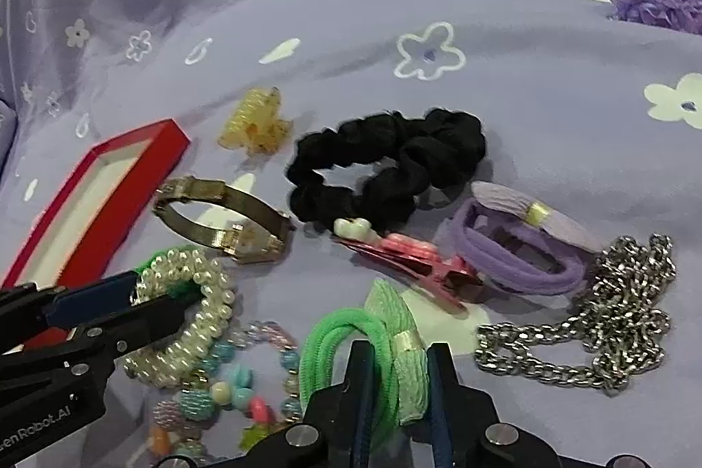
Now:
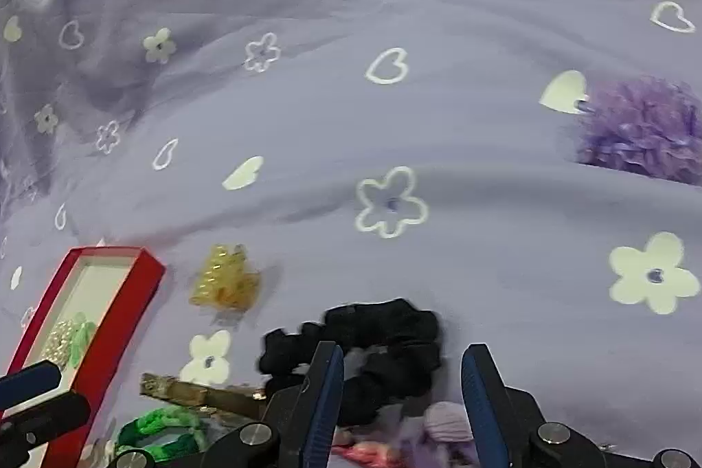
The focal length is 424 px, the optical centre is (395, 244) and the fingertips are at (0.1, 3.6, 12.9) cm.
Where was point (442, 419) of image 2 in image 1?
[488, 194]
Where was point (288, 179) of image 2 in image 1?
[326, 45]
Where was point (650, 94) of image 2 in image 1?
out of view
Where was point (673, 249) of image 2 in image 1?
out of view
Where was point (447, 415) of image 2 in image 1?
[493, 193]
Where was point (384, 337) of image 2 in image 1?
[425, 132]
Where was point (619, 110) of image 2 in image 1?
out of view
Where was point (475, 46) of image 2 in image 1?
out of view
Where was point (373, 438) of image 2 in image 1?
[409, 234]
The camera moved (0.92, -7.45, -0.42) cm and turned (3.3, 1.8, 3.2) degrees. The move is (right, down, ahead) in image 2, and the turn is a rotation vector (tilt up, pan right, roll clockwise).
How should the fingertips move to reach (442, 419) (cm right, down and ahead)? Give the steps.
Match in image 1: (488, 194)
Lens distortion: small
With the camera's turn undone = (488, 194) rotated by (-3.3, -1.8, -3.2) degrees = (471, 214)
Parallax in y = 214 − 419 = -205 px
Pixels from centre = 214 − 244 = -30 px
Depth = (focal length × move down − pixels from centre × move ahead) / parallax = (424 × (-7.45) − (-30) × (-0.42)) / (-205) = (-3158.8 − 12.6) / (-205) = -3171.4 / (-205) = 15.5 cm
Right of the camera ≈ 1.8 cm
Down from the camera ≈ 6.8 cm
From the fingertips = (right, down, depth) − fingertips = (1.8, 6.8, 15.5) − (0.1, 3.6, 12.9) = (1.7, 3.2, 2.6) cm
Between the fingers? no
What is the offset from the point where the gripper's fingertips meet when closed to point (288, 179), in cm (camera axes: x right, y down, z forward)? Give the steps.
Match in image 1: (326, 45)
Lens distortion: too large to triangulate
Depth by eye ≈ 28.7 cm
Right of the camera ≈ -7.5 cm
Down from the camera ≈ -4.6 cm
From the fingertips = (right, down, depth) − fingertips = (-7.5, -4.6, 28.7) − (0.1, 3.6, 12.9) = (-7.6, -8.2, 15.8) cm
Between the fingers? no
